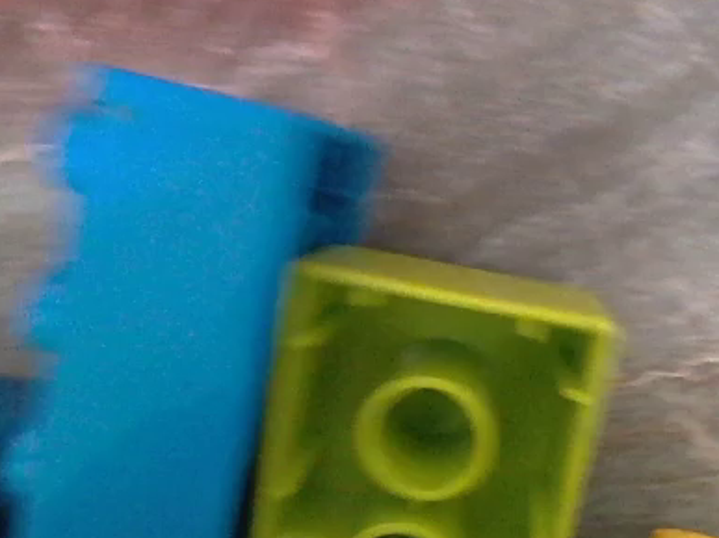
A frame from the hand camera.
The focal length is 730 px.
Which one is closer to the lens, the spot at pixel x=519, y=229 or the spot at pixel x=266, y=210, in this image?
the spot at pixel x=266, y=210
What's the 3D distance the spot at pixel x=257, y=533 to the spot at pixel x=560, y=485 in m?
0.030 meters
What distance is the spot at pixel x=166, y=431 from the camera at in m?
0.066 meters
Need depth of the spot at pixel x=489, y=358 from the camera. Use m.
0.075 meters
I want to know how far the spot at pixel x=357, y=177 is from the camera. Use m.
0.082 meters
Range to the spot at pixel x=560, y=485 in m?
0.069 meters
